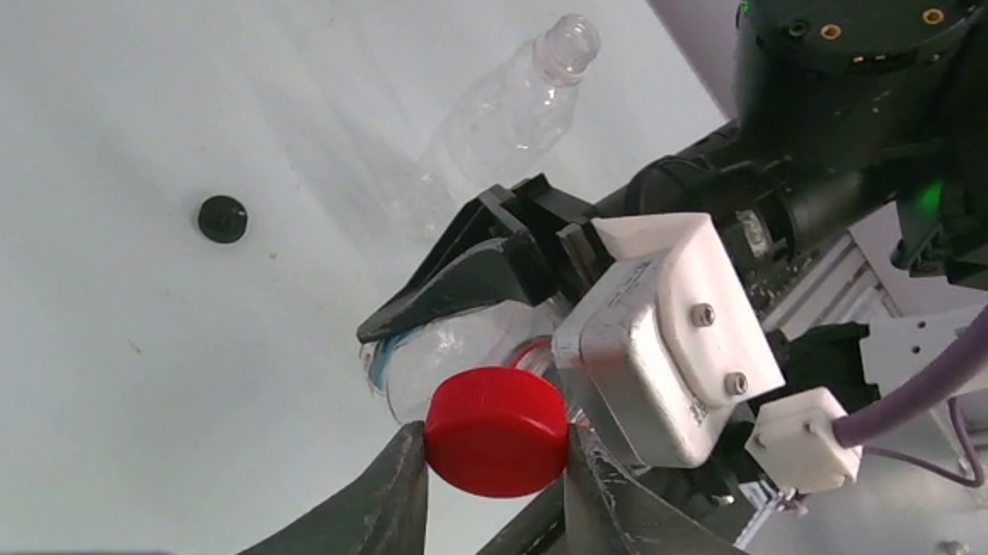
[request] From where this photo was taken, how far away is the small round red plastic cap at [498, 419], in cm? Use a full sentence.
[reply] The camera is separated from the small round red plastic cap at [498, 419] by 13.6 centimetres.
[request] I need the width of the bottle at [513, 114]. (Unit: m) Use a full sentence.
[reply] A gripper closing on the bottle at [513, 114] needs an opening of about 0.060 metres.
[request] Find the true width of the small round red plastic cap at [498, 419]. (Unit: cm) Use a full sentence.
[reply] The width of the small round red plastic cap at [498, 419] is 3.0 centimetres.
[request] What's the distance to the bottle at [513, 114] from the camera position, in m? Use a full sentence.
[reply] The camera sees the bottle at [513, 114] at a depth of 0.381 metres.
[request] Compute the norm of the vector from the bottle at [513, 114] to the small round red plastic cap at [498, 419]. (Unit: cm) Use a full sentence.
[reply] As the crow flies, the bottle at [513, 114] to the small round red plastic cap at [498, 419] is 28.8 centimetres.
